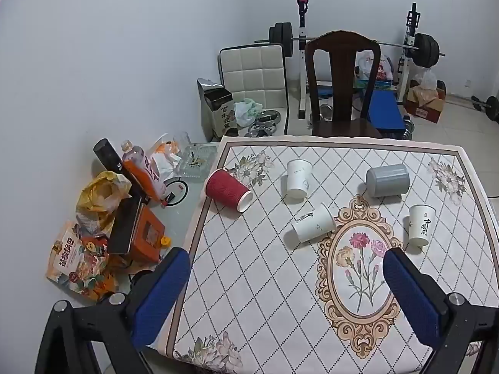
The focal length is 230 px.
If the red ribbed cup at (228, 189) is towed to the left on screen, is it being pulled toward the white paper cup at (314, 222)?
no
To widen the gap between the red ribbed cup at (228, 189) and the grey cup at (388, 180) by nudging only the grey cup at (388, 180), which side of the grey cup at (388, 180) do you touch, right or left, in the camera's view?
left
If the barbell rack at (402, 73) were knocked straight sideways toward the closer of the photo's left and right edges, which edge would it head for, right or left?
right
